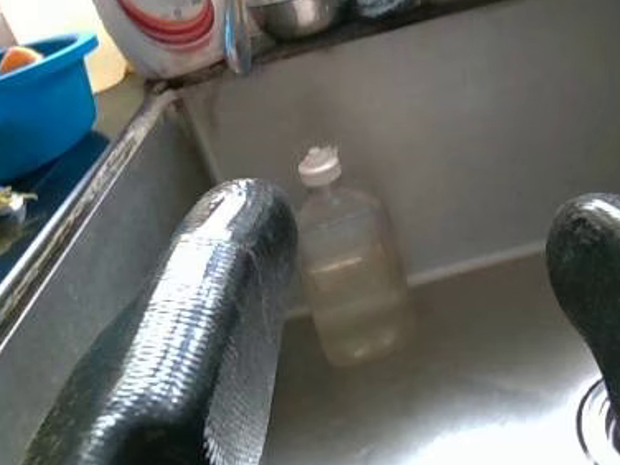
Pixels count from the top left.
Prompt: The spot at x=487, y=83 from the spot at x=441, y=391, distance (cm)?
Response: 24.1 centimeters

Prompt: What's the straight distance from the spot at x=370, y=140 over to the spot at x=455, y=144 (cm)?
Response: The distance is about 7.1 centimeters.

Prompt: What's the camera's distance to the spot at x=487, y=83 (cm)?
Response: It's 50.8 centimeters away.

Prompt: What's the front-to-back distance from the spot at x=114, y=256 to the spot at x=358, y=230, relative to the camera (cm)?
Response: Roughly 15.8 centimeters farther from the camera.

Prompt: How far away does the spot at x=441, y=391 sit from the point where this was shot (cm)?
Response: About 48.3 centimeters from the camera.

Prompt: Distance from camera to the spot at x=455, y=144: does it exceed 30 centimeters? Yes or no?
Response: Yes.

Prompt: Depth estimate for the spot at x=370, y=140, please. Measure in cm.
Response: The camera is 53.2 centimeters from the spot at x=370, y=140.

Prompt: How far is the spot at x=330, y=70 to the spot at x=358, y=230 (cm)?
Response: Around 12.6 centimeters, point to point.

